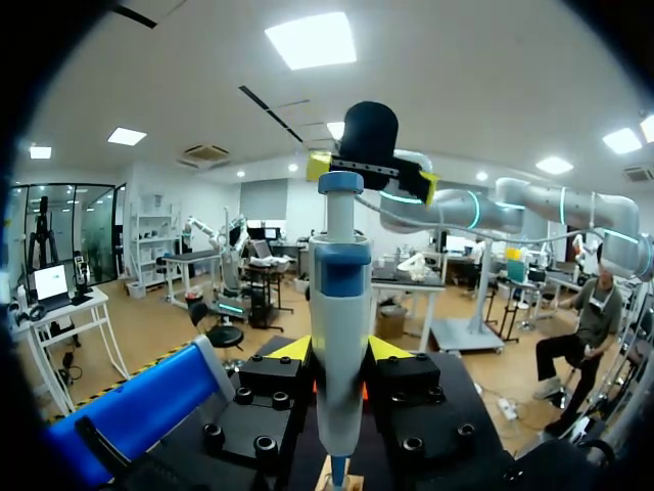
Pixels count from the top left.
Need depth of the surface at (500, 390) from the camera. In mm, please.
1135 mm

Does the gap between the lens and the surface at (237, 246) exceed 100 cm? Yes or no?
yes

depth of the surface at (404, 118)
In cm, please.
225.2 cm

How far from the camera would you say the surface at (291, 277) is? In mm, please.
4960 mm

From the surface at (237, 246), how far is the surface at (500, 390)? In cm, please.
351.6 cm

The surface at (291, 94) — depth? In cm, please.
181.7 cm

